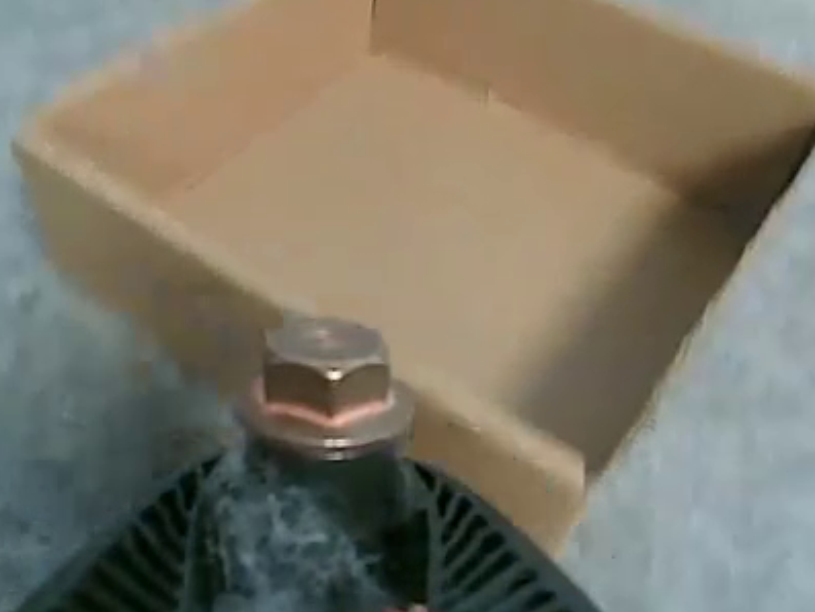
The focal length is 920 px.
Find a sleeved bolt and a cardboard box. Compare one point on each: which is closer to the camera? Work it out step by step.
Sleeved bolt: at (323, 380), depth ≈ 10.0 cm
Cardboard box: at (208, 319), depth ≈ 21.1 cm
Comparison: 10.0 < 21.1
Closer: sleeved bolt
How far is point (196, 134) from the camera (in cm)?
27.2
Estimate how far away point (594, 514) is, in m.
0.219
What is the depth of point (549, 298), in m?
0.259
